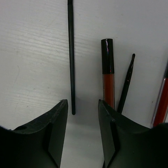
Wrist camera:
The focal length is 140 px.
1. Depth of point 161,24 from the viewer?
Depth: 15.6 cm.
2. For this image, determine the depth of the black cap @ 107,70.
Looks like 15.4 cm.
3. Distance, the thin black brush @ 126,84 to the thin black pencil @ 71,56?
It's about 7.3 cm.
4. Camera distance of the thin black pencil @ 71,56?
15.8 cm, roughly.
5. I'd like the distance from the camera to the thin black brush @ 126,84.
It's about 16.4 cm away.
6. Give the depth of point 73,62 relative to the camera.
It's roughly 16.0 cm from the lens.
